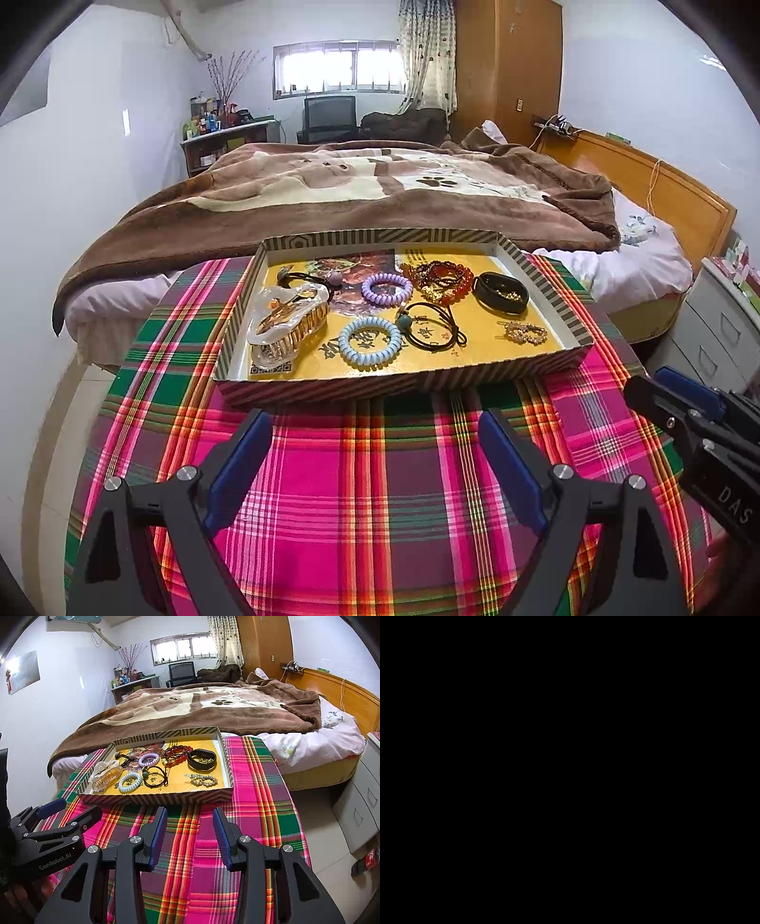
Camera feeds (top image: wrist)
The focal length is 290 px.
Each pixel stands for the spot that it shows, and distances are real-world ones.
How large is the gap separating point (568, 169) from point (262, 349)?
1.492 metres

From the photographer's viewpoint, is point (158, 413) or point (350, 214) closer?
point (158, 413)

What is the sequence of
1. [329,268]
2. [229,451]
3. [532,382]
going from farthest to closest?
[329,268]
[532,382]
[229,451]

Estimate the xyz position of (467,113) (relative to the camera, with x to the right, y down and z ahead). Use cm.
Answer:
(70.9, -170.8, 171.9)

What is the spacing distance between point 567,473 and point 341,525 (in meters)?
0.136

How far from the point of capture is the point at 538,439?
0.189 meters

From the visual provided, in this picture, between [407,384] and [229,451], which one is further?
[407,384]

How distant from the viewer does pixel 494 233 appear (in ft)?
1.243

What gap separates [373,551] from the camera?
0.137m

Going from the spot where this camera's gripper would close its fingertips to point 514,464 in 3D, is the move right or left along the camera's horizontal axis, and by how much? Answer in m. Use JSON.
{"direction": "right", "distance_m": 0.045}

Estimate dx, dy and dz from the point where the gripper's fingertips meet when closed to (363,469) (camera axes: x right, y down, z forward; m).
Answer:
(-0.009, 0.056, 0.048)

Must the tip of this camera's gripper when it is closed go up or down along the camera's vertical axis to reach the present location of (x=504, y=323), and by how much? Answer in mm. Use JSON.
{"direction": "up", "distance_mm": 44}

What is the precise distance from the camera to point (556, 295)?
0.273 metres

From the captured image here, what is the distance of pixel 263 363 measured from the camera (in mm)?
224

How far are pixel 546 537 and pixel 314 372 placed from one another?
208 mm

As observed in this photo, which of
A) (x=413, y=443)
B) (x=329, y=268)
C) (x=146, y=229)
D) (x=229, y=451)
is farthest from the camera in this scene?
(x=146, y=229)

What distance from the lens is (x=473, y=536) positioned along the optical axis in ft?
0.465

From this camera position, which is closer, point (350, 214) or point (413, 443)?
point (413, 443)

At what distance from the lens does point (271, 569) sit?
122mm

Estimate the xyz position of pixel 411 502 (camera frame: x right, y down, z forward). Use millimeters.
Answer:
(21, 108, 161)

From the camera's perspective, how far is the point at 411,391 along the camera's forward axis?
8.45 inches

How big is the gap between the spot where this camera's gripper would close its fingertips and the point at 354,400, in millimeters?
90

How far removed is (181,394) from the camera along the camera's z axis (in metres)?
0.211

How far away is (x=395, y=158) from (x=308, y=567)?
1457mm

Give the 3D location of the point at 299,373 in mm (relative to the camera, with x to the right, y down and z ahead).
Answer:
(-64, 34, 232)

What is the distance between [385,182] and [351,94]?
1.903 metres

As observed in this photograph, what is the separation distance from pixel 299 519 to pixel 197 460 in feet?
0.291
